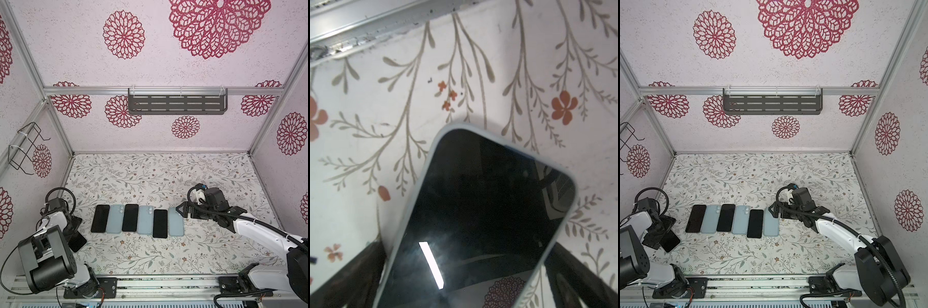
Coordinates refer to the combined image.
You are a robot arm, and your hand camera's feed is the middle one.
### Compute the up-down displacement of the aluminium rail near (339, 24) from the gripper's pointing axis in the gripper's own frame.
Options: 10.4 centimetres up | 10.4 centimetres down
10.4 centimetres up

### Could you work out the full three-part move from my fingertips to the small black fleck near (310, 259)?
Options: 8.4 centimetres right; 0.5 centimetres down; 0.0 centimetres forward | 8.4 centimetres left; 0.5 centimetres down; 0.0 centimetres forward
8.4 centimetres left; 0.5 centimetres down; 0.0 centimetres forward

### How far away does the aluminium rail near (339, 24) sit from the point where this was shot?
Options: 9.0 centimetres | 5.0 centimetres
9.0 centimetres

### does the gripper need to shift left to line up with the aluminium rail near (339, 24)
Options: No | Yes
Yes

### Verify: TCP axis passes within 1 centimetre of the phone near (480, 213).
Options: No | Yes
No

